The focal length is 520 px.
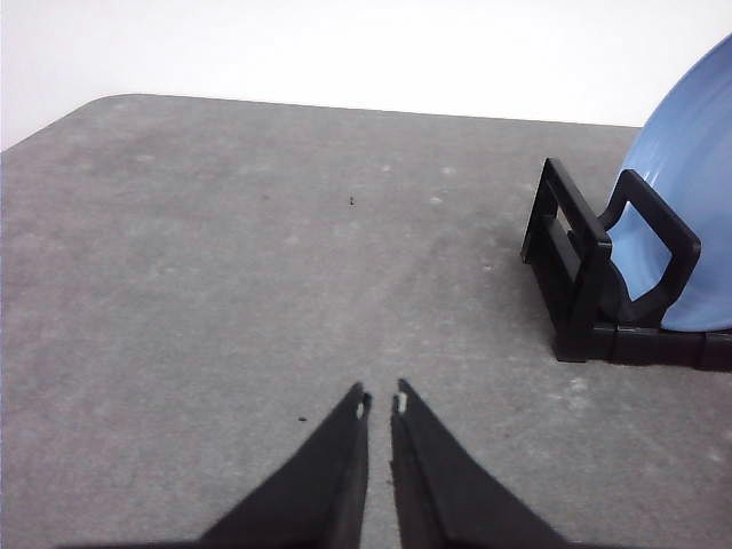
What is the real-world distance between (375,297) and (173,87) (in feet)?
1.70

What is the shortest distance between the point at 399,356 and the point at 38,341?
0.20 m

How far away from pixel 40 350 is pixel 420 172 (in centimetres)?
36.9

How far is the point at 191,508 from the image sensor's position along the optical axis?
216mm

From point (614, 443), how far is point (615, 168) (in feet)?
1.31

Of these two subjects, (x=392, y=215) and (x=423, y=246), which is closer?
(x=423, y=246)

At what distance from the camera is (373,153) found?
0.57m

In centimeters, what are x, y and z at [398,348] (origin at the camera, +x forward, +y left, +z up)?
(30.6, -1.0, -4.4)

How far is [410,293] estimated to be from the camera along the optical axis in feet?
1.16

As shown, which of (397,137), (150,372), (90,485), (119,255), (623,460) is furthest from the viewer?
(397,137)

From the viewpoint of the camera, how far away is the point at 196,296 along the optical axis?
1.109 feet

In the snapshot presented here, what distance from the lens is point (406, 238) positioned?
0.42m

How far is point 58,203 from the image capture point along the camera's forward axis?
1.428 ft

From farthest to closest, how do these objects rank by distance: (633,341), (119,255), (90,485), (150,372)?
(119,255) → (633,341) → (150,372) → (90,485)

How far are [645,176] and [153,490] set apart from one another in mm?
366

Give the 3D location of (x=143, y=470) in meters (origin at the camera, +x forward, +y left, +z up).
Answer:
(0.230, 0.104, -0.087)

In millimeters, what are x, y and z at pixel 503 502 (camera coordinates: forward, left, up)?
(77, -18, -34)

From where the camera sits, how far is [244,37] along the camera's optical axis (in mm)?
661

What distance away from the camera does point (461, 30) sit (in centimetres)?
64.7

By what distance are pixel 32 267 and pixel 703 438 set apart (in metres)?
0.42

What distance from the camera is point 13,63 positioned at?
0.69 meters

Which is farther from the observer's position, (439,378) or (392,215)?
(392,215)

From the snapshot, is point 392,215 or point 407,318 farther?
point 392,215
